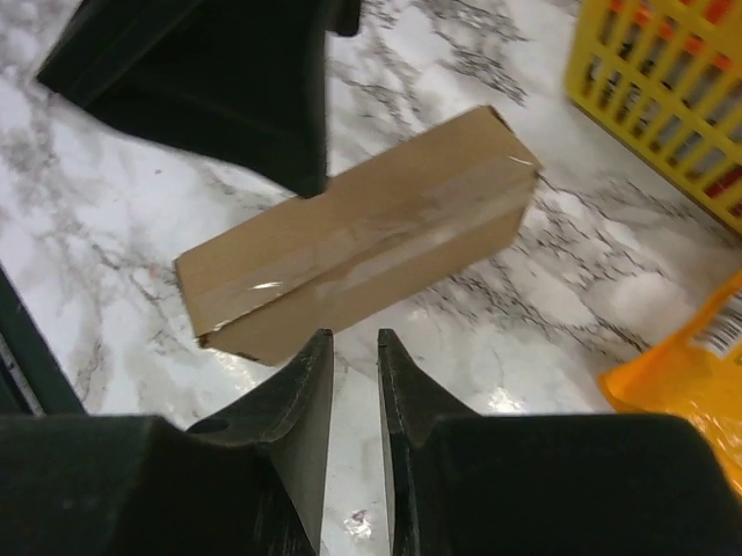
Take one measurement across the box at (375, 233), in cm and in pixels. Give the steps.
Actual span ~ 17.7 cm
Opposite edges: (193, 327), (531, 155)
Apparent span = sqrt((531 - 193)**2 + (327 - 155)**2) = 379 px
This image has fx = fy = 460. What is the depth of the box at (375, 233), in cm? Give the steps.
Distance = focal length * actual span / apparent span = 460 * 17.7 / 379 = 21.5 cm
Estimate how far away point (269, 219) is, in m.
0.229
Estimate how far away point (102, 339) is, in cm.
32.2
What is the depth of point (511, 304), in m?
0.297
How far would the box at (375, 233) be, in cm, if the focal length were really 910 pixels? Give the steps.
Distance = focal length * actual span / apparent span = 910 * 17.7 / 379 = 42.5 cm
